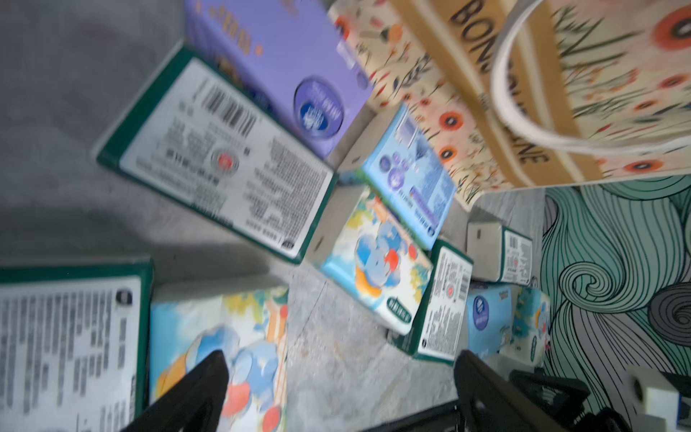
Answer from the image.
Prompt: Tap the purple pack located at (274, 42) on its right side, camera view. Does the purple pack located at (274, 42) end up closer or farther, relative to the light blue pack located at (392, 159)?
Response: farther

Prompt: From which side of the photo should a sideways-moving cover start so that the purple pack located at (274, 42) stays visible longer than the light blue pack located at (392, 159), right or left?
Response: right

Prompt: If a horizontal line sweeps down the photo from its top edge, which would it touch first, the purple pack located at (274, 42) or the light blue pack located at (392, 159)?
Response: the purple pack

